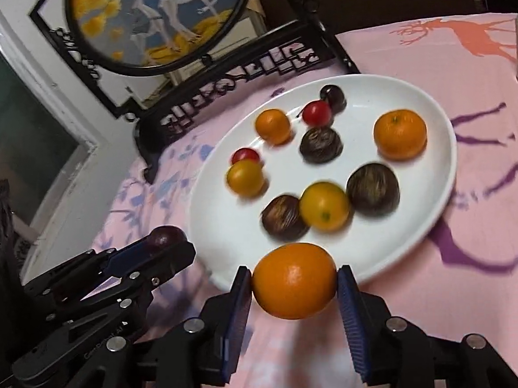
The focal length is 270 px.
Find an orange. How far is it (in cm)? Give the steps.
Pixel: (295, 281)
Endpoints: (252, 281), (336, 281)
Apparent span = 336 - 252 = 84 px
Physical span ~ 3.7 cm
Distance = focal length * physical span / apparent span = 270 * 3.7 / 84 = 11.9 cm
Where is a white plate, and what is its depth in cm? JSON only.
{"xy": [433, 164], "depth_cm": 19.0}
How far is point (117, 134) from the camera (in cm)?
111.2
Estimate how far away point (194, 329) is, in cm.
7.5
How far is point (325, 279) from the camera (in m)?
0.113
